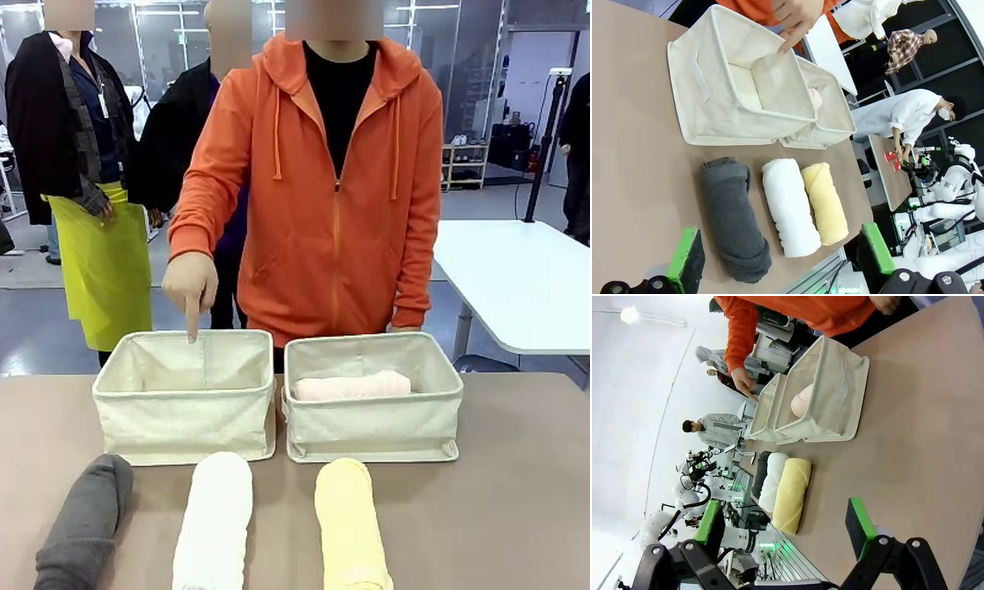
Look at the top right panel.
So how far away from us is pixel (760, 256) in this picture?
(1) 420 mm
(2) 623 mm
(1) 420 mm
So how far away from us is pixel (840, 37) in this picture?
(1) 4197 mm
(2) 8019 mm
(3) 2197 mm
(3) 2197 mm
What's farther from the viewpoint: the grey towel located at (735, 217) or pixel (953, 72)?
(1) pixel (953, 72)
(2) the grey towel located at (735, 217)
(1) pixel (953, 72)
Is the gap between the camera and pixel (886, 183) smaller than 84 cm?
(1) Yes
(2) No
(2) No
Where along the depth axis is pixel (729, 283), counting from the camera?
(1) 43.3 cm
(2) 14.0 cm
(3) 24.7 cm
(1) 43.3 cm
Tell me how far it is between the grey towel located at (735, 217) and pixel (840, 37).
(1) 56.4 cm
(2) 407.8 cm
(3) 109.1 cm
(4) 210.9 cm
(4) 210.9 cm
